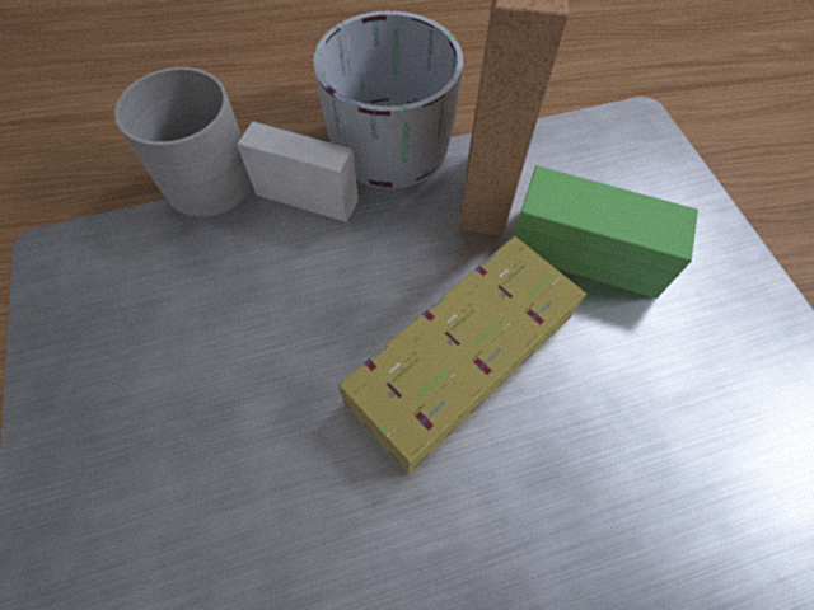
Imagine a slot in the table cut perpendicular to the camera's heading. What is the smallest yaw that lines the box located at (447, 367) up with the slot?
43°
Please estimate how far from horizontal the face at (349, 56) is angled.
89°
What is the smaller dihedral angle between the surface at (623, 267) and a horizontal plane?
90°
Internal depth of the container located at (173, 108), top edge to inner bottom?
7.9 cm
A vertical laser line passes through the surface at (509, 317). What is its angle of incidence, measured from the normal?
0°
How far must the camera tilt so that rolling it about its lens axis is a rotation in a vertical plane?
62°
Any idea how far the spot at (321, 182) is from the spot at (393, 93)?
14.0 cm
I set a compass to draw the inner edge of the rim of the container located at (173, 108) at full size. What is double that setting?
7.2 cm
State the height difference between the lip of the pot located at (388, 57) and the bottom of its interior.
8.0 cm
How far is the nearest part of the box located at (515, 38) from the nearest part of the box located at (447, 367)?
2.7 cm
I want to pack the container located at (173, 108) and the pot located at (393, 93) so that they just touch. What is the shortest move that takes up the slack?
6.5 cm
